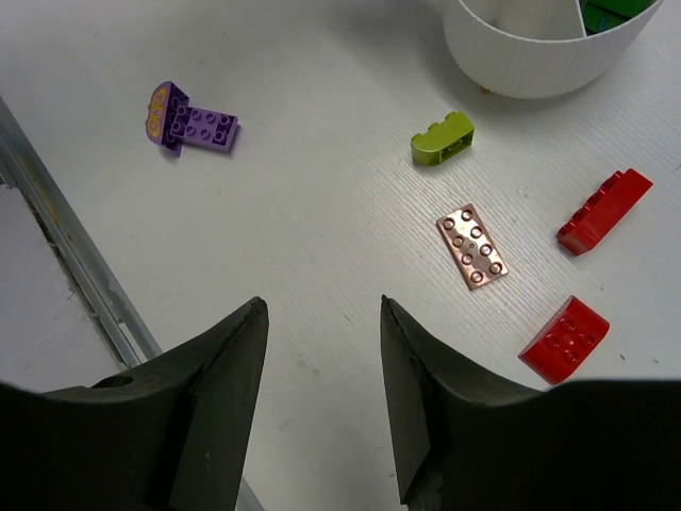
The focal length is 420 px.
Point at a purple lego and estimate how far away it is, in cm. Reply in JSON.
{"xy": [173, 122], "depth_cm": 39.4}
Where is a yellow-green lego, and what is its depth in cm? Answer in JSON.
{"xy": [445, 138], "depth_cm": 32.6}
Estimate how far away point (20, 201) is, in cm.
44.8
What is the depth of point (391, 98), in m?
0.374
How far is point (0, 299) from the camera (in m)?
0.432
